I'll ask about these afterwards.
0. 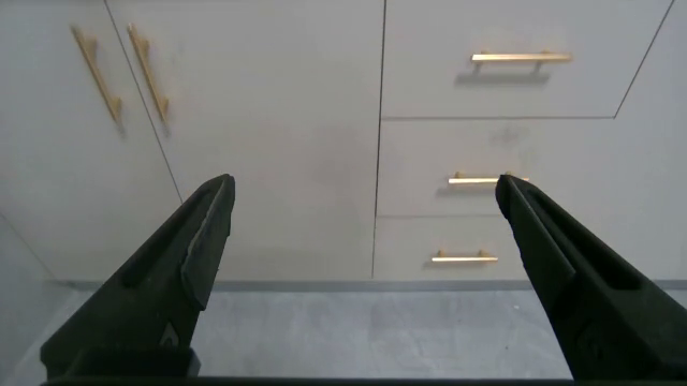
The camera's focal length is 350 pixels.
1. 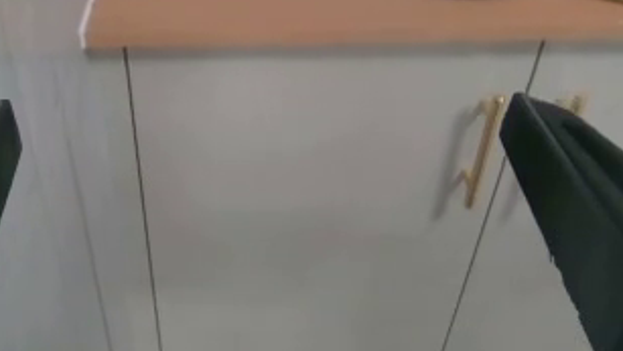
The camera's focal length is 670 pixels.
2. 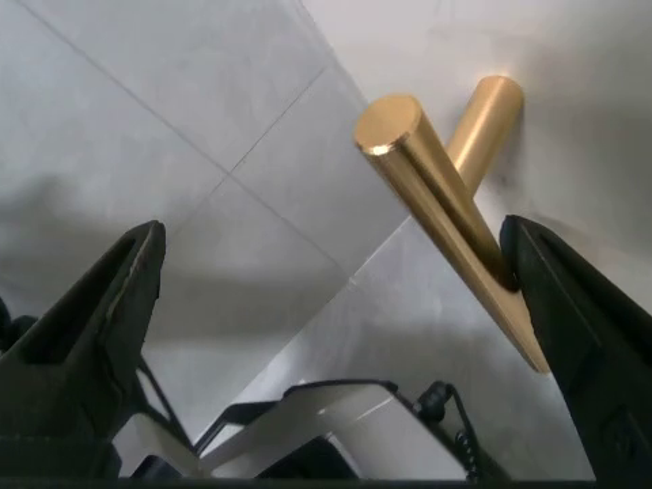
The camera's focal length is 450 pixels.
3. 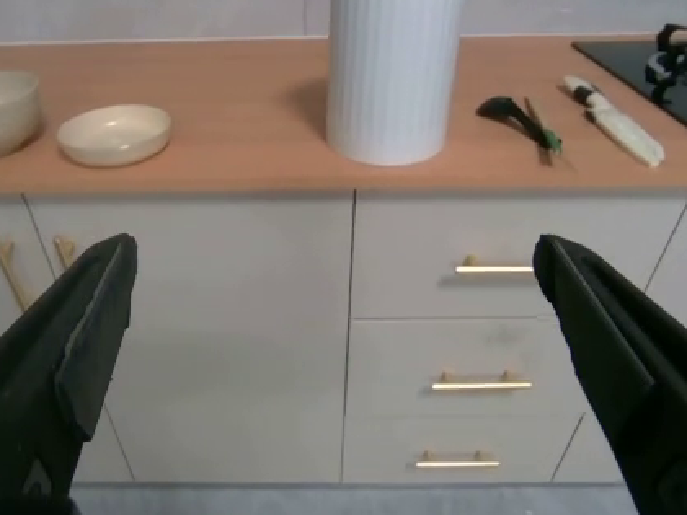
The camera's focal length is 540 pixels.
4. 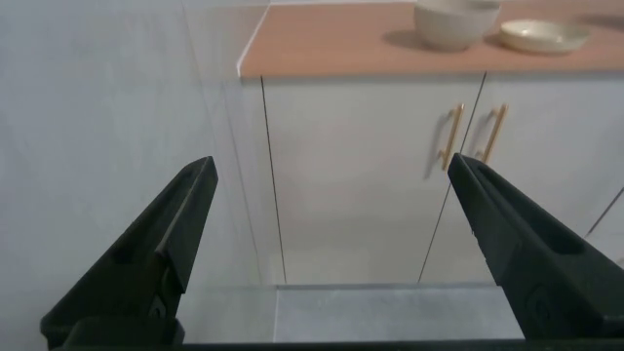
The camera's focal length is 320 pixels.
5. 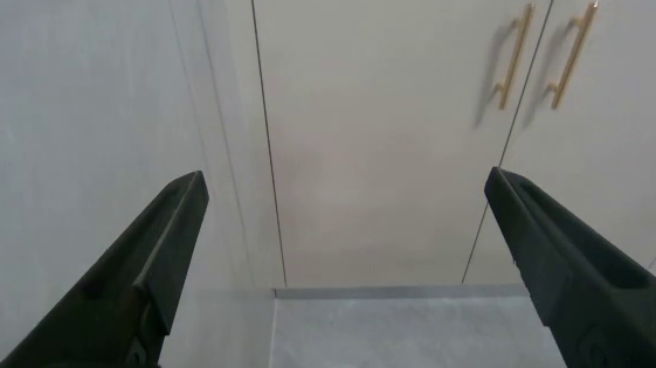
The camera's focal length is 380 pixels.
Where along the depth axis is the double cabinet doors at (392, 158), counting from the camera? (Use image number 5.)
63.1 cm, roughly.
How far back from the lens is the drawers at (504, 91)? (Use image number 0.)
The depth is 53.7 cm.
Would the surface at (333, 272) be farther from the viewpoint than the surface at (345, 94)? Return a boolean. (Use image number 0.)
True
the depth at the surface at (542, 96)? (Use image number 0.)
It's roughly 54.3 cm from the lens.
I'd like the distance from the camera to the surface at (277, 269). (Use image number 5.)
About 77.2 cm.
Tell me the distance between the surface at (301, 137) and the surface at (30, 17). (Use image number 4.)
Close to 47.0 cm.
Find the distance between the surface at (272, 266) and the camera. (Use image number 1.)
That's 78.5 cm.
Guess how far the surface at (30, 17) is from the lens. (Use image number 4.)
Somewhere near 13.9 cm.
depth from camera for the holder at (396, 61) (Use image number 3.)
51.7 cm from the camera.
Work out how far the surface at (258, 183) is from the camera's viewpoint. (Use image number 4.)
The camera is 66.2 cm from the surface at (258, 183).
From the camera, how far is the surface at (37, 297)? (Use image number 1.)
The surface at (37, 297) sits about 42.0 cm away.
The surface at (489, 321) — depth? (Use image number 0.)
I'd estimate 82.6 cm.
